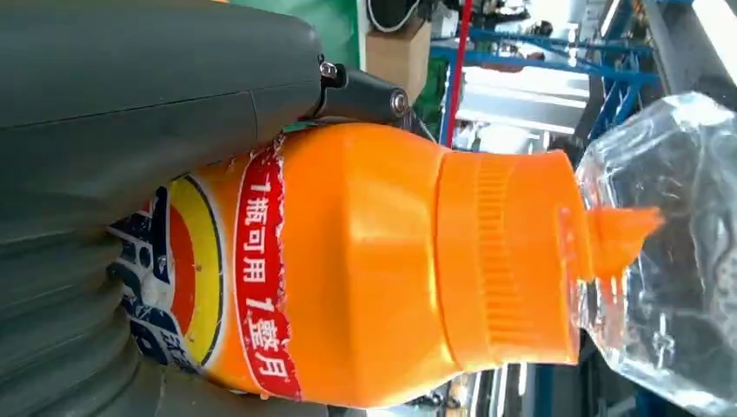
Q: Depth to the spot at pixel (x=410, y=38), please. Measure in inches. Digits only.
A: 36.7
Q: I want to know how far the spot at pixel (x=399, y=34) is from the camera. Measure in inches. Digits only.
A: 37.0
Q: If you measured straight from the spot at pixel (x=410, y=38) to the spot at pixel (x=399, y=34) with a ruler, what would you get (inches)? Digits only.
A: 1.3
